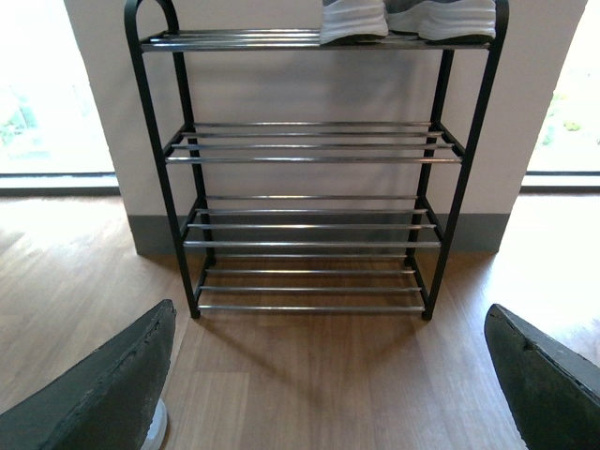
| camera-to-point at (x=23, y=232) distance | 104 centimeters |
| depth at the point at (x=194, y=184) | 84 centimeters |
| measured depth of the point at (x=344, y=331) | 73 centimeters |
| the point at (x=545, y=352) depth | 8 centimeters |
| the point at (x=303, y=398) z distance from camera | 62 centimeters |
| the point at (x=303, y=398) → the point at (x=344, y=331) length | 16 centimeters |
